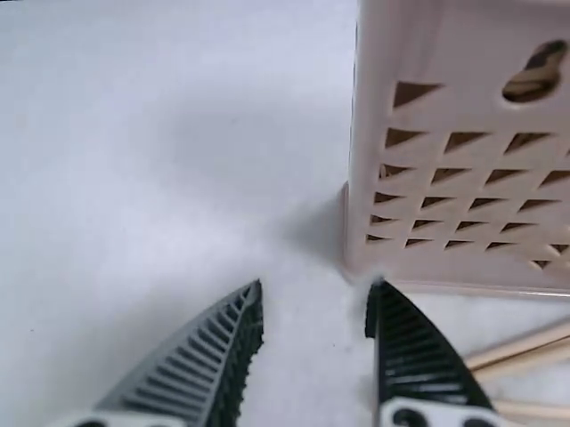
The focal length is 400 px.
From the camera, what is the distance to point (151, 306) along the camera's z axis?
20.9cm

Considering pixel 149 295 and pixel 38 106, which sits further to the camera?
pixel 38 106

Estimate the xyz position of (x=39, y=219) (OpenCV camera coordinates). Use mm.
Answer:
(-149, 2, 245)

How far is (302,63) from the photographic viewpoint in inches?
11.61

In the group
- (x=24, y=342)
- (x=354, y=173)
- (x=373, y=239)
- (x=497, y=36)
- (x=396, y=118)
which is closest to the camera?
(x=497, y=36)

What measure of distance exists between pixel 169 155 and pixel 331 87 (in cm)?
11.9

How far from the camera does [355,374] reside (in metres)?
0.182

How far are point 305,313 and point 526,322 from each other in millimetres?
102

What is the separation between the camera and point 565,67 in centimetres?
8.1

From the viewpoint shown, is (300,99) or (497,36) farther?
(300,99)

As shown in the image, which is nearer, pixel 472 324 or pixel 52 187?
pixel 472 324

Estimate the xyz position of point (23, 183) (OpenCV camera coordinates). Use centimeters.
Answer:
(-16.9, -2.1, 26.1)

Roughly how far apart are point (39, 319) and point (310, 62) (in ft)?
0.778

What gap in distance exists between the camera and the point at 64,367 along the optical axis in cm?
19.7

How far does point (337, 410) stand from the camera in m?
0.175

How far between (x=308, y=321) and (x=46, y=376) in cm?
13.0

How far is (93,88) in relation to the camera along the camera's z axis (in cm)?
30.3

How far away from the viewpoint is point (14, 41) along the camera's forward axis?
346 mm

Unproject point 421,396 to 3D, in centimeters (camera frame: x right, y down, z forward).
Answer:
(2.6, 3.4, 7.6)

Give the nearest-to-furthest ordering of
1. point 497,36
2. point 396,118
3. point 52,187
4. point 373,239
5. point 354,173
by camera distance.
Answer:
1. point 497,36
2. point 396,118
3. point 354,173
4. point 373,239
5. point 52,187

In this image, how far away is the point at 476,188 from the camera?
0.394 feet

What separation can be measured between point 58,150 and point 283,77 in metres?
0.163
